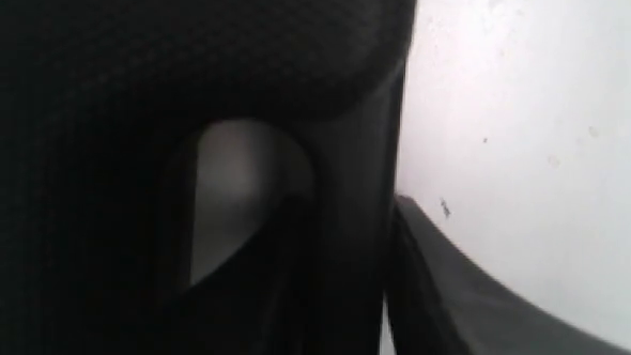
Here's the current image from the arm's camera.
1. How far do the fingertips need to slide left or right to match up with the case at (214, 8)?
left: 18 millimetres
